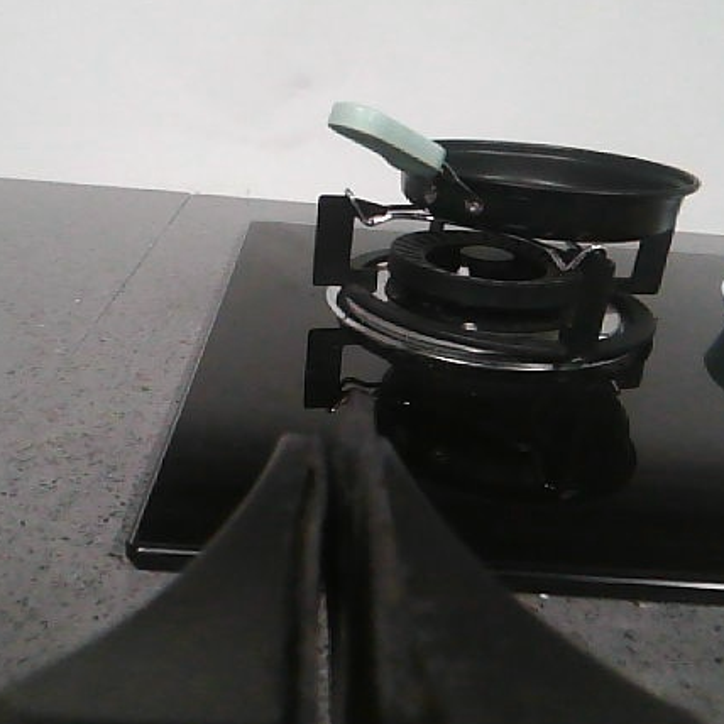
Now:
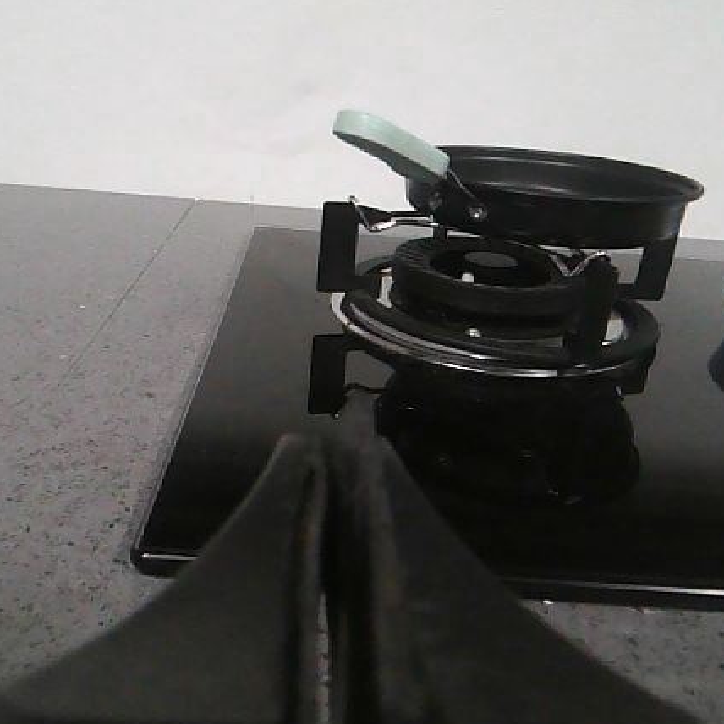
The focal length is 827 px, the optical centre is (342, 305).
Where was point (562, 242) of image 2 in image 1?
[558, 236]
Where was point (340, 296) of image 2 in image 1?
[336, 290]
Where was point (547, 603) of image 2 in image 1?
[542, 596]
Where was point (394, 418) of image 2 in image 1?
[392, 414]
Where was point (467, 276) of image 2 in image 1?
[464, 270]
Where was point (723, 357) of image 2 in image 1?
[718, 351]
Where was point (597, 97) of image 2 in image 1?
[594, 90]
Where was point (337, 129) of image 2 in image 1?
[332, 121]
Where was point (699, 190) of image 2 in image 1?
[695, 183]
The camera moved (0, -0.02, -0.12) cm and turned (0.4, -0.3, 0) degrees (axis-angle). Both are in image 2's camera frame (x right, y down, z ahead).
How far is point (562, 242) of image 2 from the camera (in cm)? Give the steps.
In image 1: (558, 236)
Lens distortion: small
Without the rotation = (558, 236) rotated by (-0.4, 0.3, 0) degrees = (563, 242)
Disparity in x = 563 - 562 = 1 px, too small to triangulate
Estimated depth ≈ 39.5 cm
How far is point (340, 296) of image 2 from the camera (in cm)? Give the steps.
In image 1: (336, 290)
Lens distortion: small
Without the rotation = (336, 290) rotated by (-0.4, 0.3, 0) degrees = (340, 296)
Disparity in x = 340 - 340 = 0 px, too small to triangulate
Estimated depth ≈ 46.3 cm
